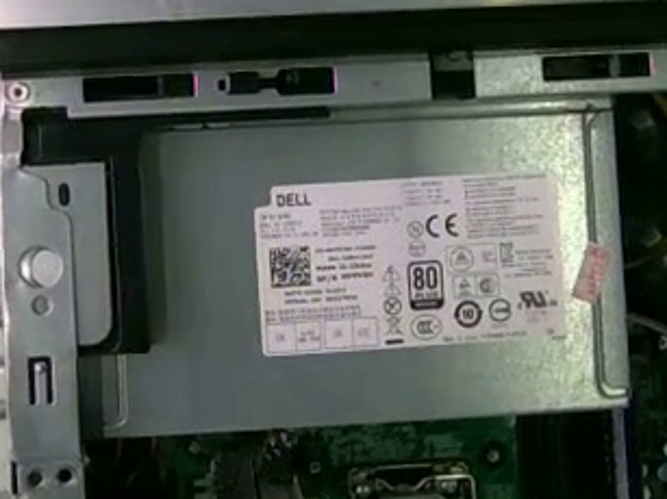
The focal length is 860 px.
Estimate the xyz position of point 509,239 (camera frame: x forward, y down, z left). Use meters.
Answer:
(0.228, -0.003, -0.044)

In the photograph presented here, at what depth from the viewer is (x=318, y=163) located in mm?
217

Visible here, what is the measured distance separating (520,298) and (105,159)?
0.11m

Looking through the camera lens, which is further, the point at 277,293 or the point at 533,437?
the point at 533,437

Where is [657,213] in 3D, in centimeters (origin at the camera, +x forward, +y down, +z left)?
(39.1, -1.6, -13.6)

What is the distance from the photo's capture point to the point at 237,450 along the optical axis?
0.36 m

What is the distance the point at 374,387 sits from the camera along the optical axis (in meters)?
0.23

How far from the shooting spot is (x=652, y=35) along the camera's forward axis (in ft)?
0.72

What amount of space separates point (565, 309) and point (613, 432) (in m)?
0.16

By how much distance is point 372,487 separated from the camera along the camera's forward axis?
0.37 metres

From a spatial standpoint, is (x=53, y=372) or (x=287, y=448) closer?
(x=53, y=372)

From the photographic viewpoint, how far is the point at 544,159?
0.745ft

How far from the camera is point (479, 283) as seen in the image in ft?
0.74

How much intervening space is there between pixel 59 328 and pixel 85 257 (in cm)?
1.8

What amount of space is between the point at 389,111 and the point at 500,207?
3.7 cm

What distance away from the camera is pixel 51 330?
0.646 feet

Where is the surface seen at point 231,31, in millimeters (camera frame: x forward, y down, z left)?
(198, -51, 24)

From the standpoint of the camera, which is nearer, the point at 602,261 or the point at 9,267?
the point at 9,267

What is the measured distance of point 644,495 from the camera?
37.8 centimetres

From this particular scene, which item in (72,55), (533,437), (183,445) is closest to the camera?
(72,55)

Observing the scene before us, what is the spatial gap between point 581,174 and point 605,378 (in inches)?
2.05

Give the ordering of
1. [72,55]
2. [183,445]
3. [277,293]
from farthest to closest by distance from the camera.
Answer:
1. [183,445]
2. [277,293]
3. [72,55]
